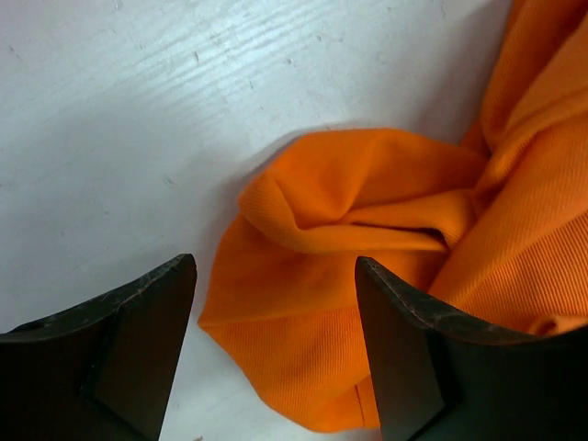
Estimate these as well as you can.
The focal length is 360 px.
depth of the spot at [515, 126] approximately 15.2 cm
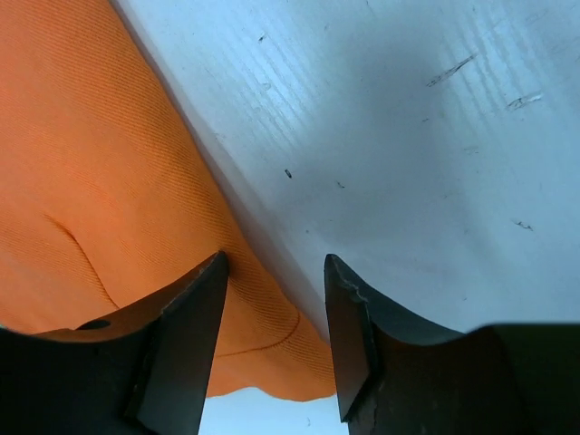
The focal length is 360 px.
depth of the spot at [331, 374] approximately 17.8 cm
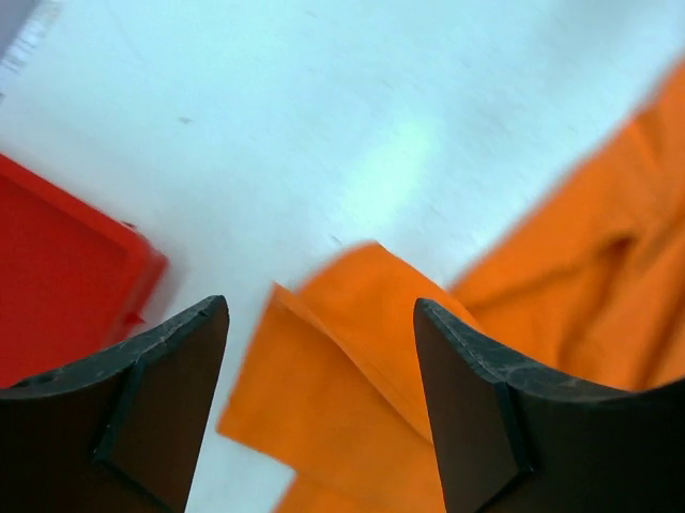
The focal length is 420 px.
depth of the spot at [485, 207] approximately 35.8 cm
